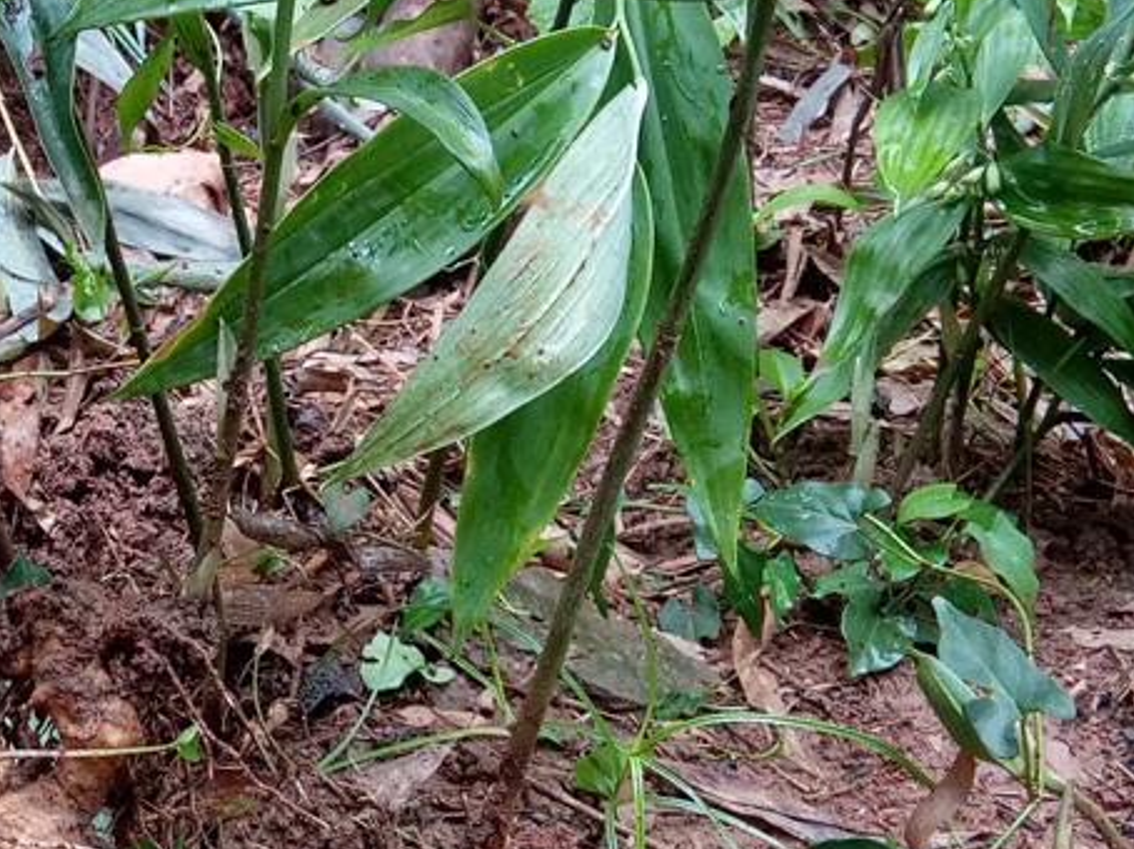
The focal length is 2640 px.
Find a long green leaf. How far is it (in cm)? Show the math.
Pixel: (725, 273)
Edges: (670, 3), (730, 543)
Apparent size = sqrt((730 - 670)^2 + (543 - 3)^2) = 543 px
Real size: about 16.3 cm
Distance = focal length * real size / apparent size = 2640 * 16.3 / 543 = 79.2 cm
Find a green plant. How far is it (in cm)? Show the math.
Pixel: (880, 560)
Edges: (733, 560), (1032, 565)
Apparent size = sqrt((1032 - 733)^2 + (565 - 560)^2) = 299 px
Real size: about 10.8 cm
Distance = focal length * real size / apparent size = 2640 * 10.8 / 299 = 95.4 cm
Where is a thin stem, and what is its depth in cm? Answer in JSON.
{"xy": [673, 318], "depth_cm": 74.0}
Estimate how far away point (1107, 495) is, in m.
1.173
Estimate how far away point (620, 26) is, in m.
0.786
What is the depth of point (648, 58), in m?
0.789
